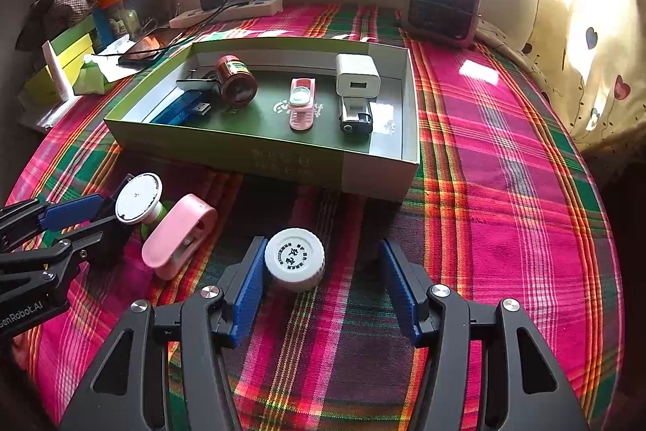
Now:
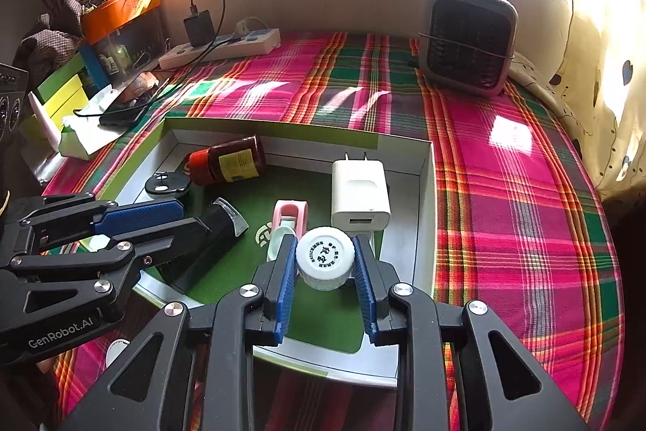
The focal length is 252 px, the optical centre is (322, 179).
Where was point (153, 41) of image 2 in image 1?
[161, 9]
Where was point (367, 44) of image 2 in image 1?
[358, 11]
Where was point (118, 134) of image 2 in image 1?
[136, 70]
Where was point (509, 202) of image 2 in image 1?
[476, 105]
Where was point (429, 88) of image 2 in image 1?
[410, 38]
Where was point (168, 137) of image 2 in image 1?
[192, 59]
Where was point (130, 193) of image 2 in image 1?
[156, 95]
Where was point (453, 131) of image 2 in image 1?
[428, 62]
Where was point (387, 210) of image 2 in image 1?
[377, 75]
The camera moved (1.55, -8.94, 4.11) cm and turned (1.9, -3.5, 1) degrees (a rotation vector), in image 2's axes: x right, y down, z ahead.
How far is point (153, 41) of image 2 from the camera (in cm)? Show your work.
In image 1: (161, 9)
Lens distortion: too large to triangulate
Depth by eye ≈ 48.2 cm
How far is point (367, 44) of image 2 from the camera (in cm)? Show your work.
In image 1: (358, 11)
Lens distortion: too large to triangulate
Depth by eye ≈ 37.6 cm
